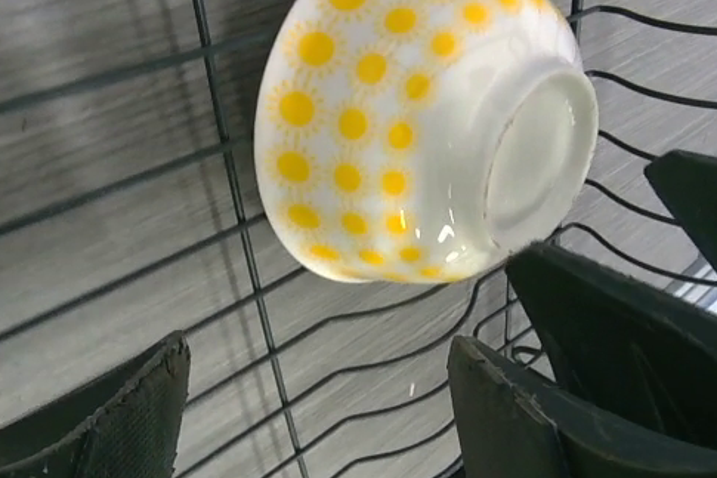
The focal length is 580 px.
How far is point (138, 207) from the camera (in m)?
0.175
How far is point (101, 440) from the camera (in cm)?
8.9
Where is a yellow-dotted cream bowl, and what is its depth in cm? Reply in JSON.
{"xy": [426, 132], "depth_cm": 14.5}
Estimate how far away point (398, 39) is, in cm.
14.5
